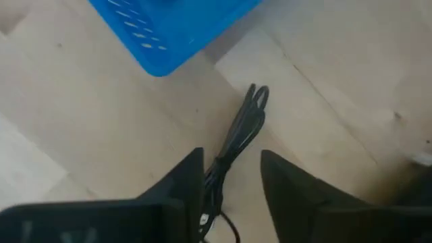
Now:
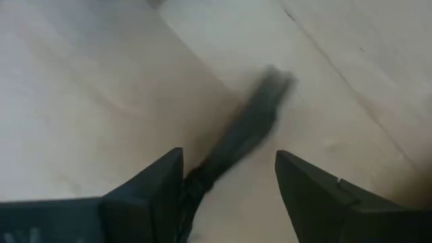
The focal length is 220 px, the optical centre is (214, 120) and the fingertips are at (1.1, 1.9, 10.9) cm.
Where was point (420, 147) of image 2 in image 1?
[385, 157]
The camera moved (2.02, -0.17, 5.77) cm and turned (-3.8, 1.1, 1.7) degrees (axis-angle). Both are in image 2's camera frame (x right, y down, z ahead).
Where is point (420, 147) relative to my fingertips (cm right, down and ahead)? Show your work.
In image 1: (385, 157)
Lens distortion: small
Without the rotation = (385, 157) rotated by (3.8, -1.1, -1.7) degrees = (378, 137)
Parallax in x = 378 - 420 = -42 px
Pixels from centre = 378 - 214 = 164 px
Depth = (focal length * move right - pixels from centre * move ahead) / parallax = (220 * 2.02 - 164 * 5.77) / (-42) = (444.4 - 946.28) / (-42) = -501.88 / (-42) = 11.9 cm
Right of the camera = (x - centre x) * depth / focal length = (420 - 214) * 11.9 / 220 = 11.1 cm
Down from the camera = (y - centre y) * depth / focal length = (147 - 120) * 11.9 / 220 = 1.5 cm
Offset = (right, down, depth) - fingertips = (11.1, 1.5, 11.9) - (1.1, 1.9, 10.9) = (10.0, -0.4, 1.0) cm
If I closed now, would that point be between the fingertips? no
